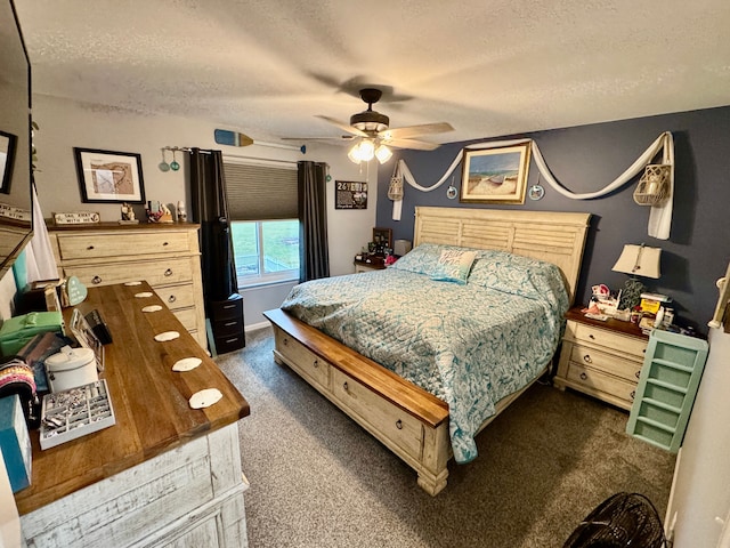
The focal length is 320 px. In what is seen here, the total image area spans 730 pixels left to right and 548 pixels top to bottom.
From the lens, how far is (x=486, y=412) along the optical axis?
75.9 inches

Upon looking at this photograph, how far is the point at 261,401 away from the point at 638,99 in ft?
11.5

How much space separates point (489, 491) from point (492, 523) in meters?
0.19

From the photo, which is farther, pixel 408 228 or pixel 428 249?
pixel 408 228

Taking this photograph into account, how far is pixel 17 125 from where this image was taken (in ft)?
2.74

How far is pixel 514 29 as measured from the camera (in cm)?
132

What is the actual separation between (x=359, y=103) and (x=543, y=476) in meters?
2.80

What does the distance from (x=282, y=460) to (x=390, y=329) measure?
1075 mm

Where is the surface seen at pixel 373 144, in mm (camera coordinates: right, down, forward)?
(60, -906, 2207)

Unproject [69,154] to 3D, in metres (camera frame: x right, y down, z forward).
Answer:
(-2.42, -0.97, 2.57)

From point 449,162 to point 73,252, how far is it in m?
3.78

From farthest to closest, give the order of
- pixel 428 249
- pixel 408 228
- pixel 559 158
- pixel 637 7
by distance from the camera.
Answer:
pixel 408 228 → pixel 428 249 → pixel 559 158 → pixel 637 7

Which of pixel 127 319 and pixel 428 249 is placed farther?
pixel 428 249

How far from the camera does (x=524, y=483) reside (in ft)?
6.08

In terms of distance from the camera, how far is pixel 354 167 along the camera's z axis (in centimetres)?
447

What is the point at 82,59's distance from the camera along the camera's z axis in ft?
5.68

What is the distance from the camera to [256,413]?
2.41m

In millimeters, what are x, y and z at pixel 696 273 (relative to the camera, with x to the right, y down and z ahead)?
(2503, -4, 2381)

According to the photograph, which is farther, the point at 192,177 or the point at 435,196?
the point at 435,196

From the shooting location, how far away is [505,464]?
1988 mm

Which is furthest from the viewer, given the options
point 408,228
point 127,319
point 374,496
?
point 408,228

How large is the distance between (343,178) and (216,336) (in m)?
2.59

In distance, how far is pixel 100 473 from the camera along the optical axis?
0.69 metres
